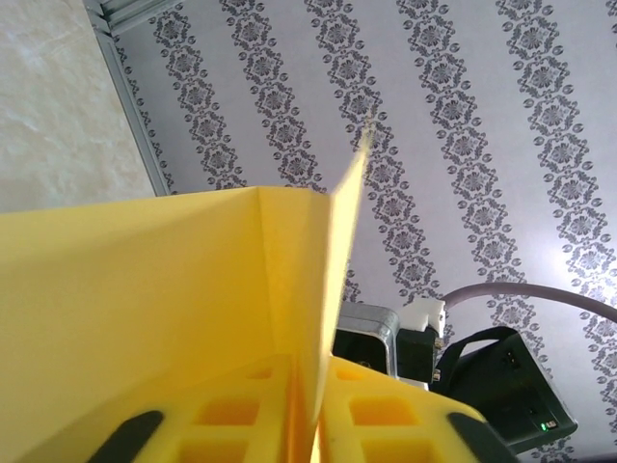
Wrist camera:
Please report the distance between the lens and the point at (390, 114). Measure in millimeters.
I'd say 609 millimeters.

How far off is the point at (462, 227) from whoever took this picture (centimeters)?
Roughly 62.1 centimeters from the viewpoint.

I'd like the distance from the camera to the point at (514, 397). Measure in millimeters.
Approximately 200 millimeters.

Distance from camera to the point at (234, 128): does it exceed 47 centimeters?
Yes.

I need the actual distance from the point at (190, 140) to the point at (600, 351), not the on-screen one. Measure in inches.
Around 31.1 inches, point to point.

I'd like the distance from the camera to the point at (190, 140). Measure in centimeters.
I'd estimate 67.3 centimeters.

